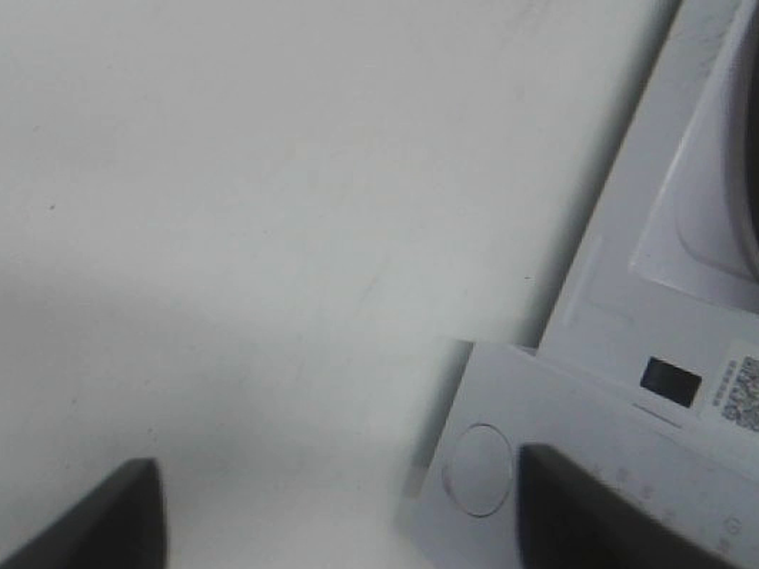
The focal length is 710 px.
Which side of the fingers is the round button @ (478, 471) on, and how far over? right by 61 mm
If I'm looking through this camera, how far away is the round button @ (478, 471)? roughly 284 mm
